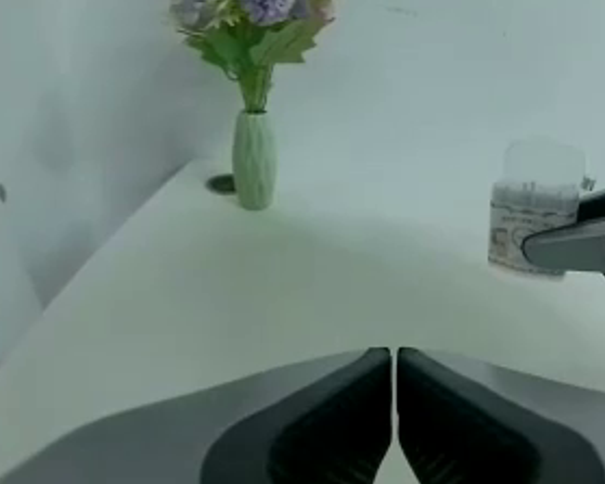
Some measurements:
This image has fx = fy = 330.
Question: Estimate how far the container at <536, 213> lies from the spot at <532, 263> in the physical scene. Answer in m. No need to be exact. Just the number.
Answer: 0.04

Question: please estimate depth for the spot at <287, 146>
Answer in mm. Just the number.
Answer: 539

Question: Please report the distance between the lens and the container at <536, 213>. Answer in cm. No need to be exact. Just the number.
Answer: 21

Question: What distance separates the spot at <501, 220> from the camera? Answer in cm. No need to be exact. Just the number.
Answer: 23

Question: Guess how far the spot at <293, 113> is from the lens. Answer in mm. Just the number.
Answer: 507

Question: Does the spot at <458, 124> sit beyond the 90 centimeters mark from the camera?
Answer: no

